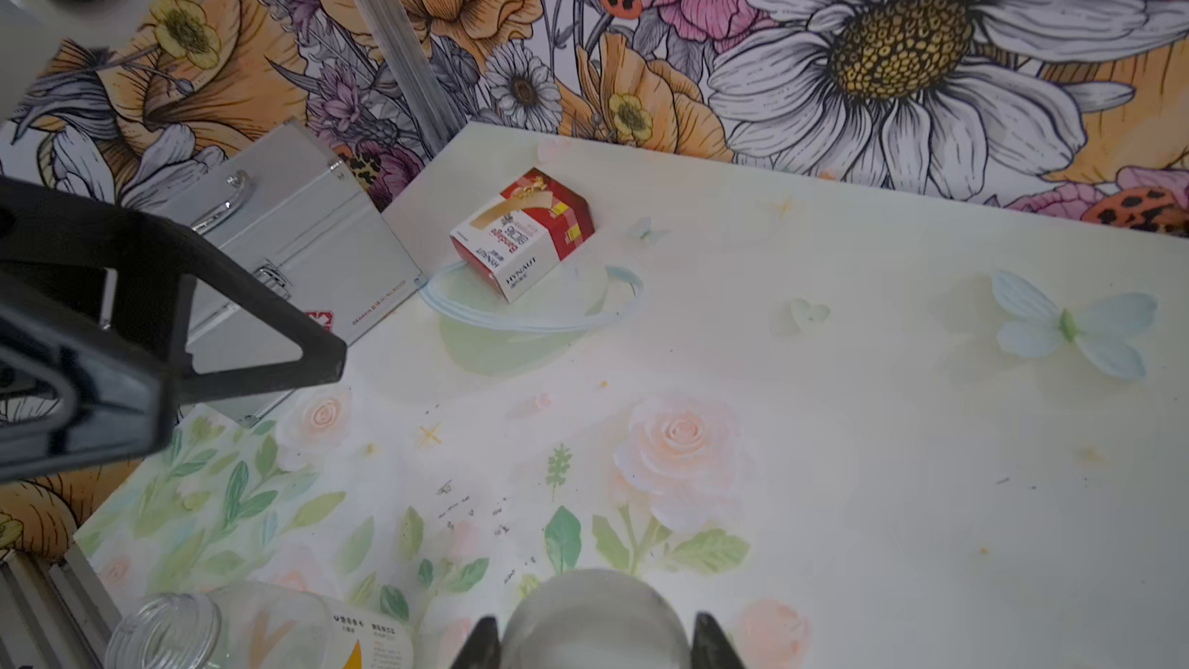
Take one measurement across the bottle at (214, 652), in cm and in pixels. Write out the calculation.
Physical span: about 17.3 cm
Opposite edges: (106, 650), (412, 658)
Apparent span = sqrt((412 - 106)^2 + (658 - 650)^2) = 306 px
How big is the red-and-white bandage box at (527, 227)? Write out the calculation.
Physical span: about 13.7 cm
Opposite edges: (475, 271), (573, 191)
Apparent span = sqrt((573 - 475)^2 + (271 - 191)^2) = 127 px
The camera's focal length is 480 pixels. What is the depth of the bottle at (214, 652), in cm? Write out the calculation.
Depth = focal length * physical span / apparent span = 480 * 17.3 / 306 = 27.1 cm
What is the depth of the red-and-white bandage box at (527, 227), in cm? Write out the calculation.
Depth = focal length * physical span / apparent span = 480 * 13.7 / 127 = 51.8 cm
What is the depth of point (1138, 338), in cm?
36.3
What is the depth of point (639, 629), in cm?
8.5
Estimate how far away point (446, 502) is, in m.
0.426
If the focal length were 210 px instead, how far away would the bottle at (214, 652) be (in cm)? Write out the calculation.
Depth = focal length * physical span / apparent span = 210 * 17.3 / 306 = 11.9 cm
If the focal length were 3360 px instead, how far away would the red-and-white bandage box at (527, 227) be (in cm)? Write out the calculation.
Depth = focal length * physical span / apparent span = 3360 * 13.7 / 127 = 362.5 cm
